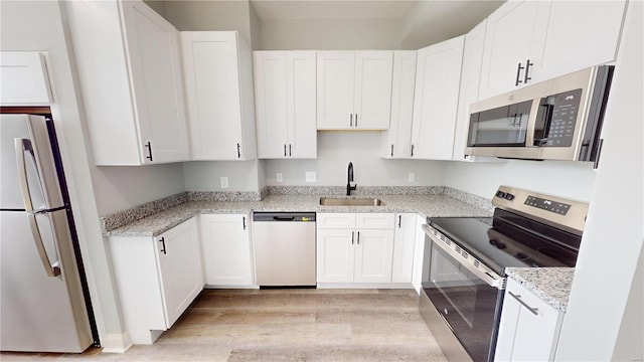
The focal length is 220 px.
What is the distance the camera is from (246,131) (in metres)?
2.15

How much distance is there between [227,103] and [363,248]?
1.96 metres

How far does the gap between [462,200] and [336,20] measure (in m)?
2.46

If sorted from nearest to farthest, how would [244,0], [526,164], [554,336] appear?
1. [554,336]
2. [526,164]
3. [244,0]

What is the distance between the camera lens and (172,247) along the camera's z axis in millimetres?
1741

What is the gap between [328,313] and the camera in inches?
79.4

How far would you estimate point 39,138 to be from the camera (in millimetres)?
1339

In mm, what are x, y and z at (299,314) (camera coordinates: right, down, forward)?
(-210, 1238, 2004)

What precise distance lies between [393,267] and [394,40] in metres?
2.54

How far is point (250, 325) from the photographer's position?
6.20 feet

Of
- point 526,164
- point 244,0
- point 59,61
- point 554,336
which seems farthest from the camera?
point 244,0

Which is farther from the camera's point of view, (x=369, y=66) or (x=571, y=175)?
(x=369, y=66)

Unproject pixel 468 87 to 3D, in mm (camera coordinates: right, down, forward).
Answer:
(1264, -803, 1862)

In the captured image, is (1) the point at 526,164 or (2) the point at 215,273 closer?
(1) the point at 526,164

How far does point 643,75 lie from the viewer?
55cm

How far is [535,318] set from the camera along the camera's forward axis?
2.93 feet

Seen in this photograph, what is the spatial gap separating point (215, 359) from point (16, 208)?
164 centimetres

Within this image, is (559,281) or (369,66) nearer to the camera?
(559,281)

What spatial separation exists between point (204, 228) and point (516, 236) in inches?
100

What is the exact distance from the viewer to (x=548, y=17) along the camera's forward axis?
45.8 inches

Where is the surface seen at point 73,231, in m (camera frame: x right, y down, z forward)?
(-1.72, 0.35, 1.49)

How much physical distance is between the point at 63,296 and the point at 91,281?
15 cm

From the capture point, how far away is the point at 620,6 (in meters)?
0.87
